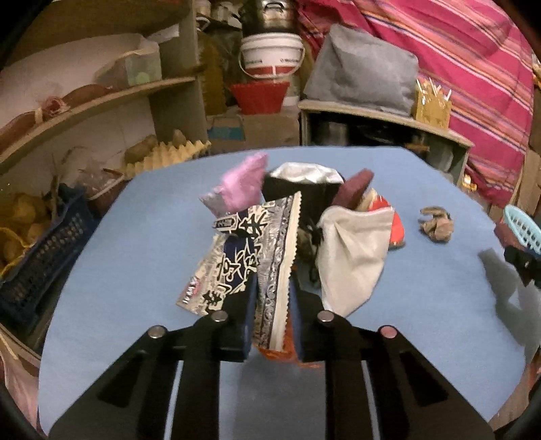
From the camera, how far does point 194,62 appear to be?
535 mm

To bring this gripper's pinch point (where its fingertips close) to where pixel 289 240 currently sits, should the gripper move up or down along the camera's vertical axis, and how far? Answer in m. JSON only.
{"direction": "up", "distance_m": 0.024}

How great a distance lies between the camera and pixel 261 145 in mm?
702

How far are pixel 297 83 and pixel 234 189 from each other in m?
0.926

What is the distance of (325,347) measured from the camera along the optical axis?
63 mm

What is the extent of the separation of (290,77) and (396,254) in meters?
0.912

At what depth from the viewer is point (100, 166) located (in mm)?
440

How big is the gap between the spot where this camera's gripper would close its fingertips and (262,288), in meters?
0.018

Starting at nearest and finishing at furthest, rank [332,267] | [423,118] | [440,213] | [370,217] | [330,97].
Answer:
1. [332,267]
2. [370,217]
3. [440,213]
4. [423,118]
5. [330,97]

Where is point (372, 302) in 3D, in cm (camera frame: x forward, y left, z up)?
(16.5, -9.3, -7.3)

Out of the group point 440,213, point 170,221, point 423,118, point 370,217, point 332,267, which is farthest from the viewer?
point 423,118

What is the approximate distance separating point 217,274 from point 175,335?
0.099 metres

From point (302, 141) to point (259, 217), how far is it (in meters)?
0.724

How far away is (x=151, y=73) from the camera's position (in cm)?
43.9

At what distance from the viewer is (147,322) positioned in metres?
0.156

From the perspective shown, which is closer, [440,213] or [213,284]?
[213,284]

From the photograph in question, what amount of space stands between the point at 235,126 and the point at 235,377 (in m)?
0.742

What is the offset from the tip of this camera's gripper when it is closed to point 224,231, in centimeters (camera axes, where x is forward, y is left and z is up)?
(3.6, 3.7, 2.8)

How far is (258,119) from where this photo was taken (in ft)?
2.160

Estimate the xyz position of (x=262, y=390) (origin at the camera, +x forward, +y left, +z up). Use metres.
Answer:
(0.114, 0.006, -0.121)

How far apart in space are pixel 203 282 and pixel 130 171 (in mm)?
613

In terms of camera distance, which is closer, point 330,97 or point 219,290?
point 219,290

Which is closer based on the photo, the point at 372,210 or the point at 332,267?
the point at 332,267

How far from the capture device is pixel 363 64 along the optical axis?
1.908ft

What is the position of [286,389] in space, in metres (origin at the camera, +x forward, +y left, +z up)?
(0.114, -0.011, -0.120)

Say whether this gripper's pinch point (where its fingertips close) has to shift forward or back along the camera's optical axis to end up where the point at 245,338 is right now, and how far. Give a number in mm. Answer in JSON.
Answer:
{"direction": "back", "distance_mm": 63}

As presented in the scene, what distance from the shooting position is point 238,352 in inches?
2.44
